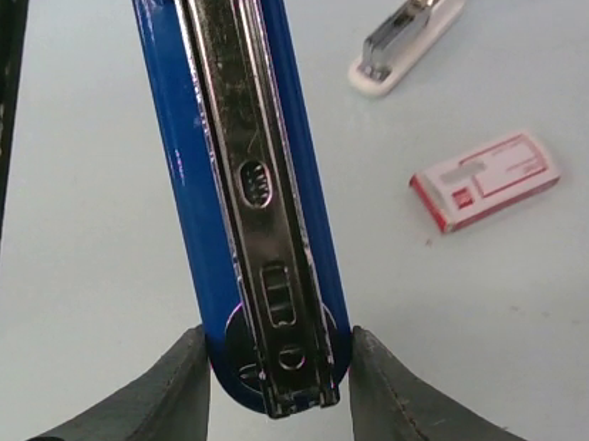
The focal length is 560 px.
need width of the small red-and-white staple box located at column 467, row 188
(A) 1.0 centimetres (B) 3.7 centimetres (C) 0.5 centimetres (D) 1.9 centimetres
(B)
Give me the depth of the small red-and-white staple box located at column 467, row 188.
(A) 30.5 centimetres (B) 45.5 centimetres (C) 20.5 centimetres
(A)
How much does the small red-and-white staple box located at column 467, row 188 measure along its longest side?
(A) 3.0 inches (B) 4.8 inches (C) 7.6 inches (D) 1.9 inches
(A)
